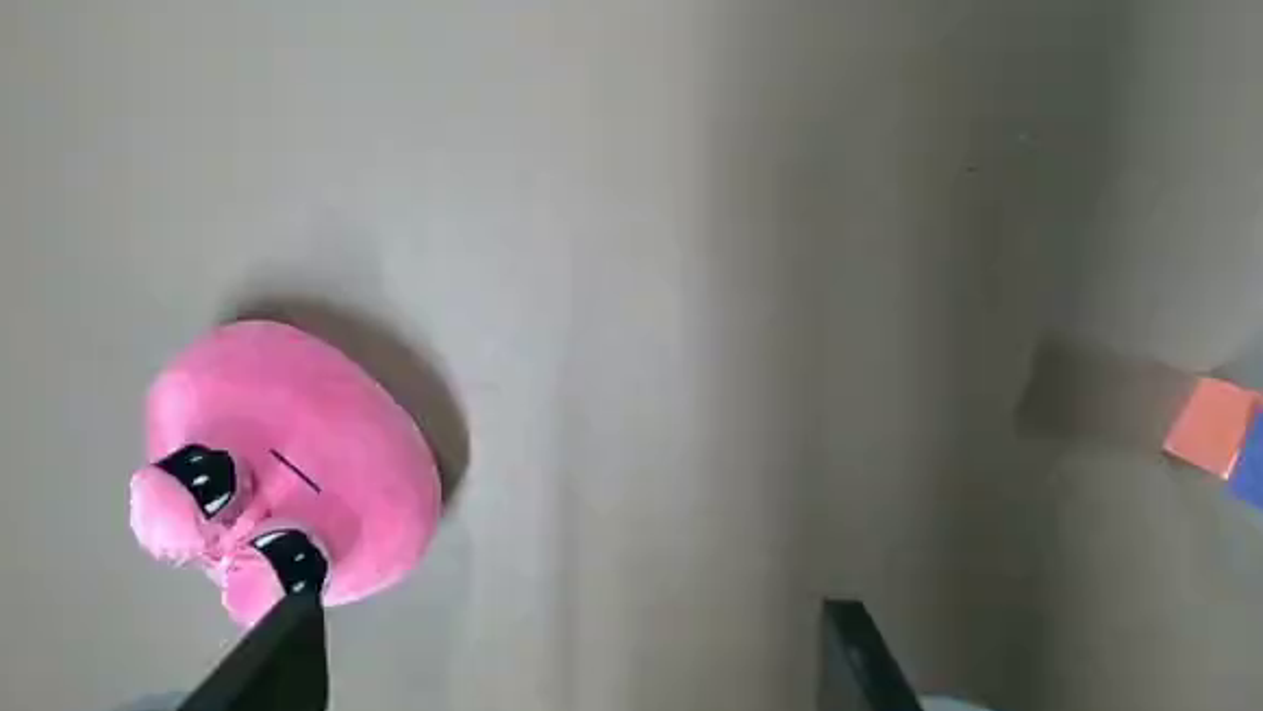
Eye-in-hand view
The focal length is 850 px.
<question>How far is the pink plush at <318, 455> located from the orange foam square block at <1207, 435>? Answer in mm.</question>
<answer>Approx. 583 mm.</answer>
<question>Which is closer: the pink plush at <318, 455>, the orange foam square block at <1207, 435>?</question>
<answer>The pink plush.</answer>
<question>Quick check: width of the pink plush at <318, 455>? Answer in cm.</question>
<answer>Approx. 19.2 cm.</answer>
